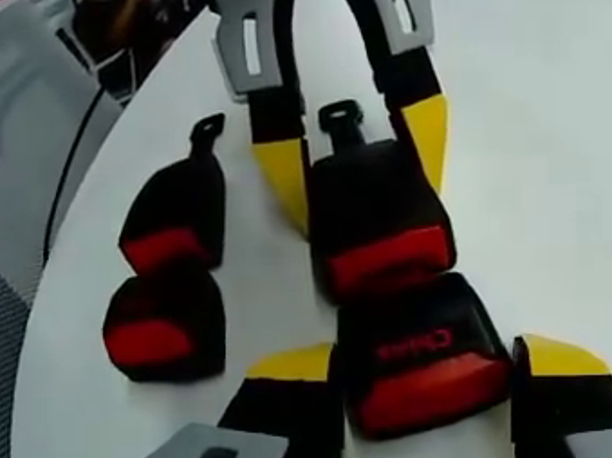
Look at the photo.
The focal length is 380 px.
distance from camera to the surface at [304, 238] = 18 centimetres.
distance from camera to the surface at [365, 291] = 14 centimetres.
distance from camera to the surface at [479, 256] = 15 centimetres.
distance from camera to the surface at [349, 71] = 29 centimetres.
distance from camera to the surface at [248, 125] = 28 centimetres.
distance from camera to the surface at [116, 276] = 21 centimetres.
